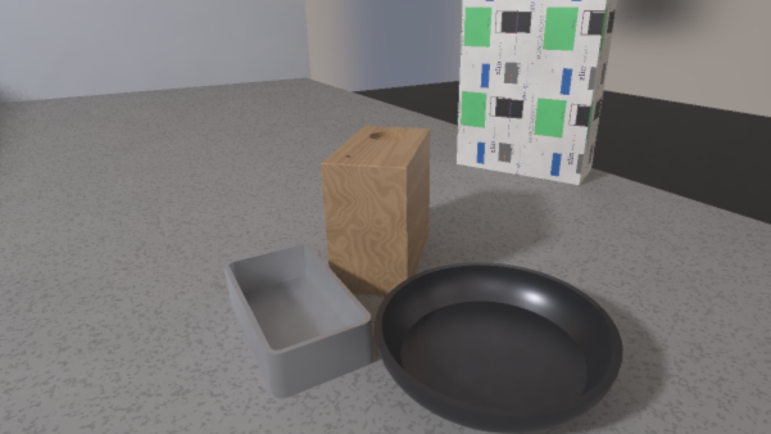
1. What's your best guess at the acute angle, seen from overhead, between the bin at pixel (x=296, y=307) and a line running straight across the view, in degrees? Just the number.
62
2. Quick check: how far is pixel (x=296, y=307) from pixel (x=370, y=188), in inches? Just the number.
3.0
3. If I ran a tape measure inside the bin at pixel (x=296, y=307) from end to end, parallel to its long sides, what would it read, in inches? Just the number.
3.4
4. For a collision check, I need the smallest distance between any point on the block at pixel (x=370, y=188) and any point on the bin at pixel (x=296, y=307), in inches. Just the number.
0.2
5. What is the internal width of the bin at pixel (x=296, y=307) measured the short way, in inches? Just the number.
1.7
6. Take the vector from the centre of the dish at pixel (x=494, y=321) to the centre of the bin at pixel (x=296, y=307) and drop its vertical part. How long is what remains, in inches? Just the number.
4.0
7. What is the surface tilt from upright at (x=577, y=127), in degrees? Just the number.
0
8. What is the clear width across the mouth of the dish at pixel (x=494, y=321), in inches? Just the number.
4.0
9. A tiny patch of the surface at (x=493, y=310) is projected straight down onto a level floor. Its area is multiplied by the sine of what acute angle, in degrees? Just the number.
90
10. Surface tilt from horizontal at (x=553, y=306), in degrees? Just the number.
56
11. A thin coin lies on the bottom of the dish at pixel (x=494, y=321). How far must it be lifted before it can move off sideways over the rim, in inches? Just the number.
0.7
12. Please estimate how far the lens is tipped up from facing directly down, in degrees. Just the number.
66
